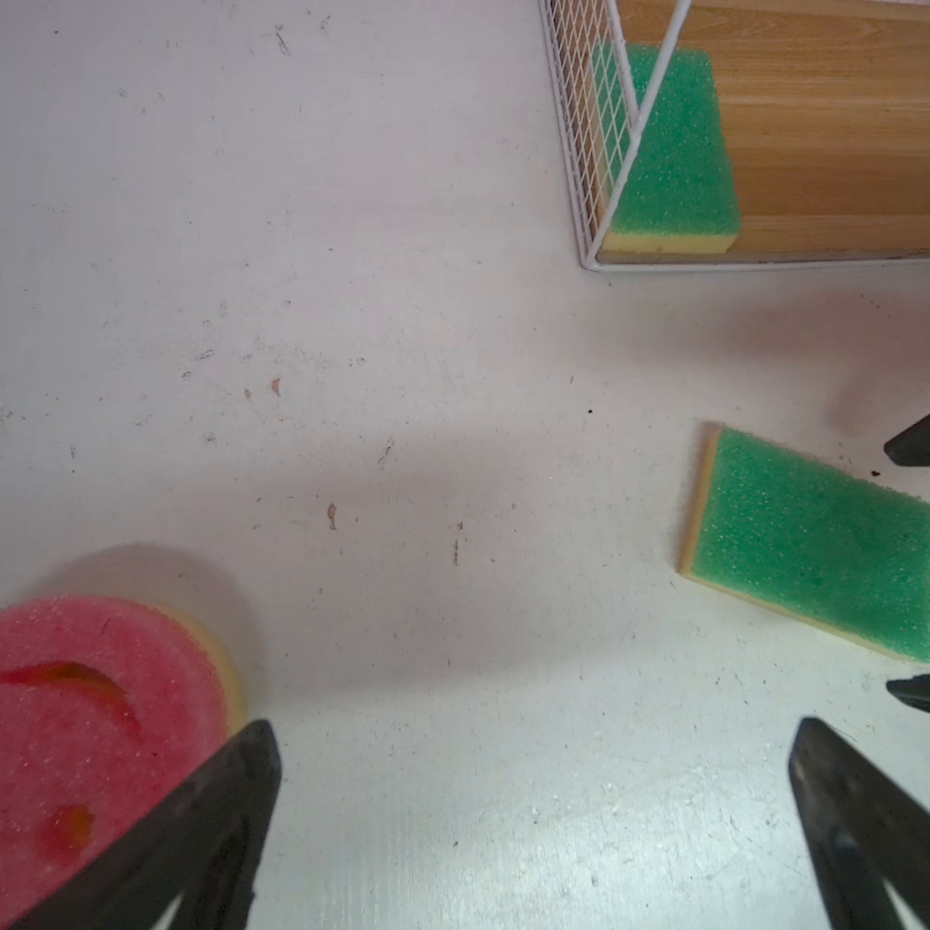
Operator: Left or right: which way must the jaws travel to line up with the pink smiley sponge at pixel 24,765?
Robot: Left, I think.
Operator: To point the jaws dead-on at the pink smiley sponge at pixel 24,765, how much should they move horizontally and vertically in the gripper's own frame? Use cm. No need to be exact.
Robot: Shift 16 cm to the left and 6 cm down.
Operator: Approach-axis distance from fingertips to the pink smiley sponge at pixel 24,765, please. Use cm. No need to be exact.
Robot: The pink smiley sponge at pixel 24,765: 4 cm.
